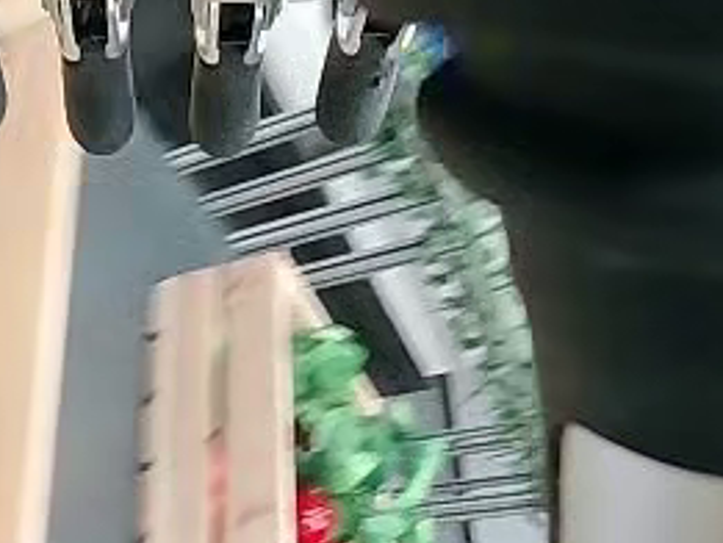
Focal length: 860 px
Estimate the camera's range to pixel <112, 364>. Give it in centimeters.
66.0 centimeters
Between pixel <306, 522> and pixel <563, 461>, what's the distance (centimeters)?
68.2 centimeters
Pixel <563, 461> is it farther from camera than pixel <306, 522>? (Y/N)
N
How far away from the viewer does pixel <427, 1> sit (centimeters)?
7.2 centimeters
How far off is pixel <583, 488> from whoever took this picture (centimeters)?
9.5 centimeters
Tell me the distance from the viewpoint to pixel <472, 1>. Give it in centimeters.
6.8 centimeters
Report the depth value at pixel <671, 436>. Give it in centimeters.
8.3 centimeters
